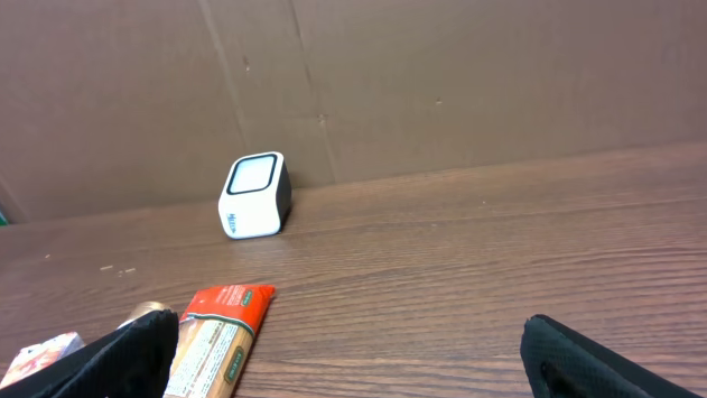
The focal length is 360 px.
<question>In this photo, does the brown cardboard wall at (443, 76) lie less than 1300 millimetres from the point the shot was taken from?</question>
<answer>Yes.</answer>
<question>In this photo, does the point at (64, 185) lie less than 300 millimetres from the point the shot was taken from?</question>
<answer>No.</answer>
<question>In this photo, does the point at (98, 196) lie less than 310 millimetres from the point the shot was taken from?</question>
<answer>No.</answer>
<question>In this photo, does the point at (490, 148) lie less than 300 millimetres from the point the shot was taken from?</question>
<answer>No.</answer>
